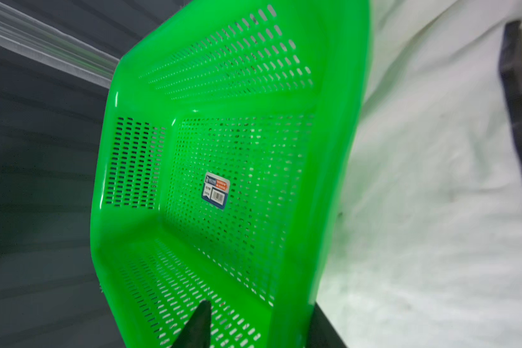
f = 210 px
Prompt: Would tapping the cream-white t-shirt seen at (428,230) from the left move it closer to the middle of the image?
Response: no

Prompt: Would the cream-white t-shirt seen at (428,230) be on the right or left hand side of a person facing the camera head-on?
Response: left

